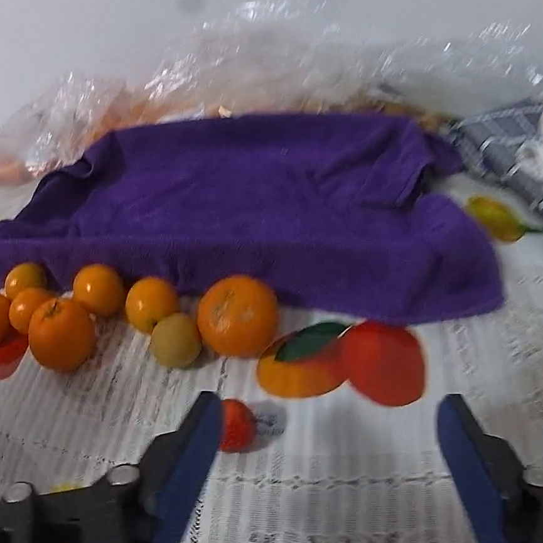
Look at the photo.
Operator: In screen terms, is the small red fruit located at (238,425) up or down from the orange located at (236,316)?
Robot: Down
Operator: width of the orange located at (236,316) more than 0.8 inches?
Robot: Yes
